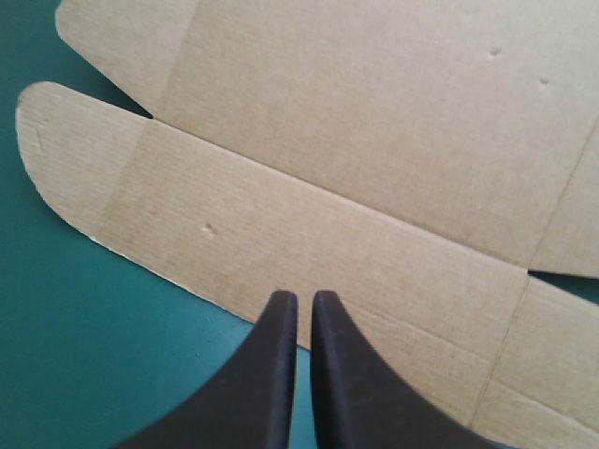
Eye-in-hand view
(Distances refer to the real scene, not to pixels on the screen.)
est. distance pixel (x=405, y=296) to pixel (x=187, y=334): 14.4 centimeters
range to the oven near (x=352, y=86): not visible
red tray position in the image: no red tray in view
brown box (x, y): (x=374, y=122)
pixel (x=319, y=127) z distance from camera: 33.2 centimeters
